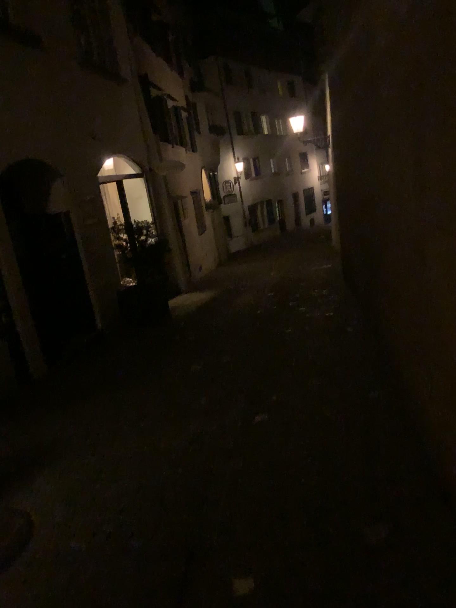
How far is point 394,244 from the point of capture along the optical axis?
2.94m

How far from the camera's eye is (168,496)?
9.16 ft

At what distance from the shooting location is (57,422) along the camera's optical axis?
4.01 metres

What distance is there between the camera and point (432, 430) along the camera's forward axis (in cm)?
250

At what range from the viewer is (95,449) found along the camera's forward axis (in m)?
3.48

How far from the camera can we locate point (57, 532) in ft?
8.55

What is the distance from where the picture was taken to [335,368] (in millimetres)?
4387

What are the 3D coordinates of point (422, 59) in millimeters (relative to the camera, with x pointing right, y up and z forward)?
(762, 926, 1962)

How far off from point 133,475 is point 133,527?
1.73 feet

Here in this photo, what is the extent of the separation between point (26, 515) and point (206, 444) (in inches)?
45.4

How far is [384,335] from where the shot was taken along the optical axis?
4.28m

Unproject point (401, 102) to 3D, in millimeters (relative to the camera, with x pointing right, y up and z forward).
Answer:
(849, 949, 2451)

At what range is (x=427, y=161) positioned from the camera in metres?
2.11

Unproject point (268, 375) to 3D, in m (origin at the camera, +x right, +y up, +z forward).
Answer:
(0.37, -0.70, 4.53)
